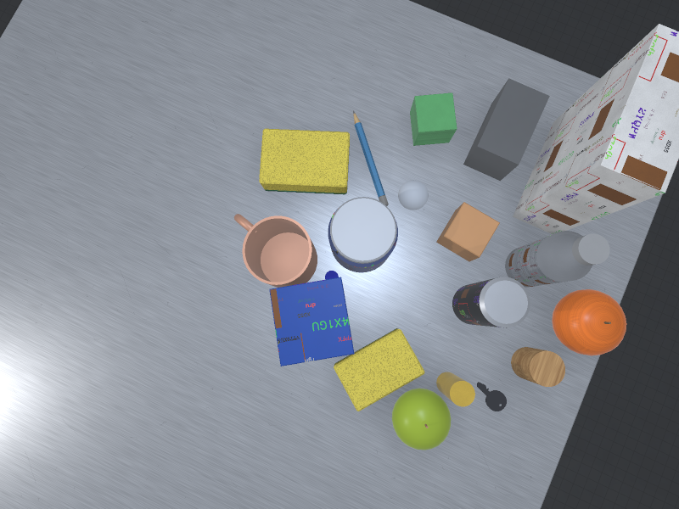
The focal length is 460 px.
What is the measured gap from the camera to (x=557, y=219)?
56.1cm

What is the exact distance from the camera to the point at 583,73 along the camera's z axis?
64.5 centimetres

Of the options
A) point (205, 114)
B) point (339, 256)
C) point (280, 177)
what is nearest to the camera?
point (339, 256)

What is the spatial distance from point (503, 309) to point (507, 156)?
0.659 ft

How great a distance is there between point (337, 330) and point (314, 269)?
185mm

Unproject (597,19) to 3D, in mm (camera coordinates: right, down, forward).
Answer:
(837, -762, 1484)

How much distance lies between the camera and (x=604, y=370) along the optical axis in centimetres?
134.3

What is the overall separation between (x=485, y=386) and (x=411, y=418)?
0.403 feet

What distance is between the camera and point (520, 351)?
0.58 metres

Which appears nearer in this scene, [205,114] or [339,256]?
[339,256]

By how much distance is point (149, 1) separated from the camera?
0.67 metres

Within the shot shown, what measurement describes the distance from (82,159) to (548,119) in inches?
25.83

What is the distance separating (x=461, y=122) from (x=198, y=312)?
44.7 centimetres

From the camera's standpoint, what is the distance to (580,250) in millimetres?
442

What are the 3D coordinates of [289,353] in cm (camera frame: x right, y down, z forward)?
(-4.6, 9.1, 42.3)

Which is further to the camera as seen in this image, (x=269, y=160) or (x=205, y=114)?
(x=205, y=114)

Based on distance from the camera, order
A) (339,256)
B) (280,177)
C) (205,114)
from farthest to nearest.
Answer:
(205,114) → (280,177) → (339,256)

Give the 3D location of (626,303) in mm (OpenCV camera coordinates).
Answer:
(860, 146, 1367)

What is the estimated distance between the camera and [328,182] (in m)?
0.59

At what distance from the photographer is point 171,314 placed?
0.61m

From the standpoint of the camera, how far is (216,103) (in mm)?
650

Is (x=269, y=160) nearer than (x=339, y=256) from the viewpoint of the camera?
No

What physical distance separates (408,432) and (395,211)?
0.924 ft
